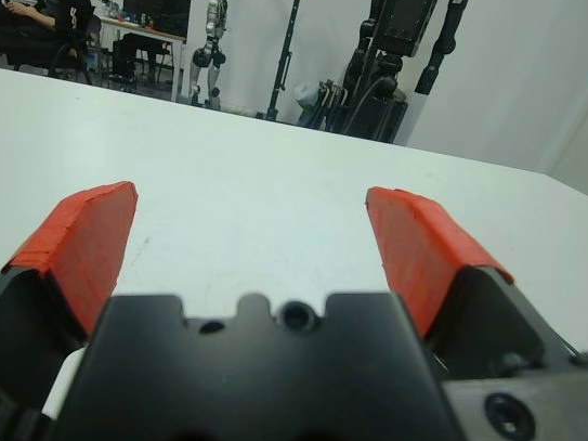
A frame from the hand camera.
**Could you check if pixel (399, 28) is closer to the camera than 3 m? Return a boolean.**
True

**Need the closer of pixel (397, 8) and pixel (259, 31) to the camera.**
Pixel (397, 8)

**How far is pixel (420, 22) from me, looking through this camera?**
Roughly 1.48 m

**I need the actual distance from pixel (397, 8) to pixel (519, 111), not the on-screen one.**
Roughly 1.49 m

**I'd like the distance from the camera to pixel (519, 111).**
Roughly 2.44 m

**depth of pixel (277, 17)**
Roughly 2.26 m

